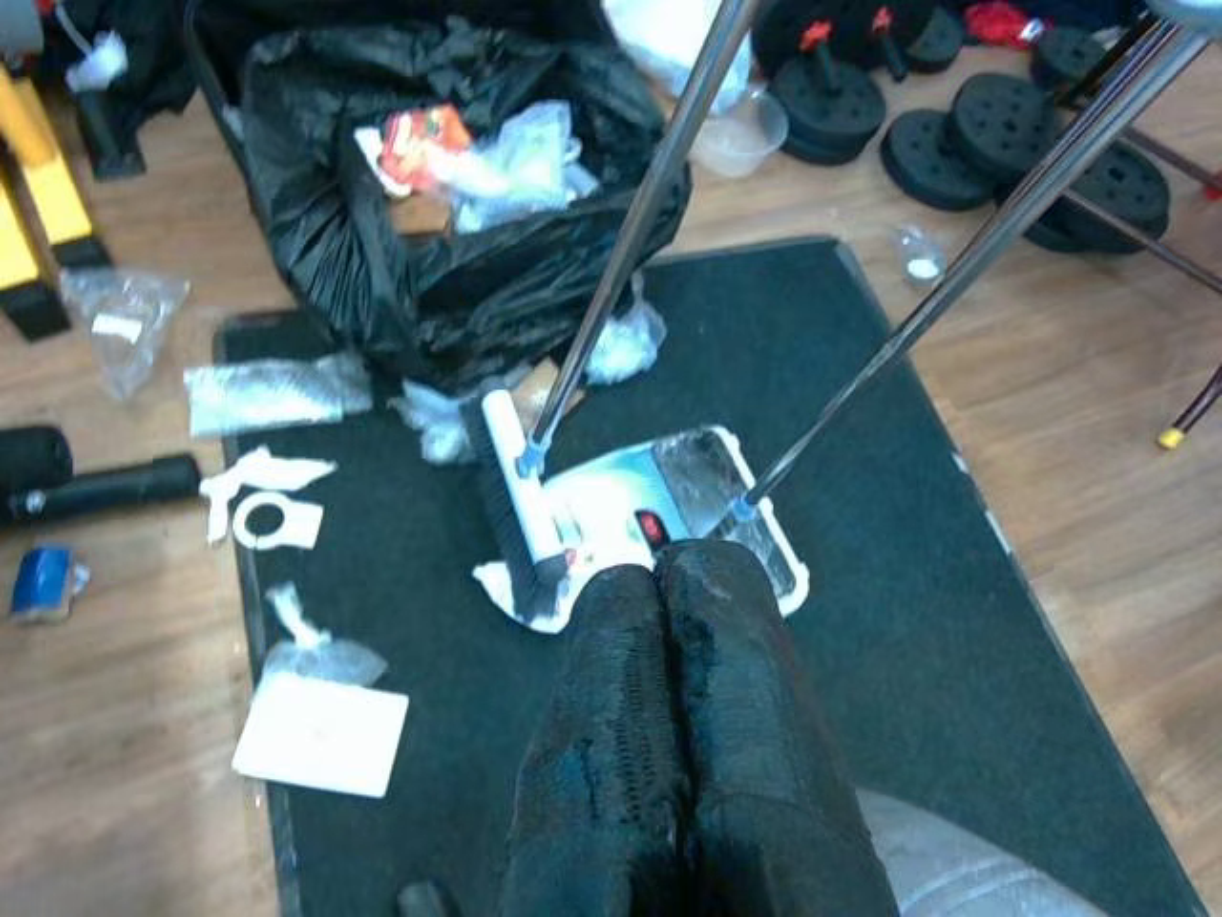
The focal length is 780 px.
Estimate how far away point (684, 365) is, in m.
1.02
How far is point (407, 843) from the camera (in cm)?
73.4
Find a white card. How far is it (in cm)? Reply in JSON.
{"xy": [316, 734], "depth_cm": 75.1}
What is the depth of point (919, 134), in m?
1.28
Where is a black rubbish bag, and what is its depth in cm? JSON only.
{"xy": [447, 310], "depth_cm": 85.2}
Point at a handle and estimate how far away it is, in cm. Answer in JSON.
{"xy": [167, 478], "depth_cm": 79.7}
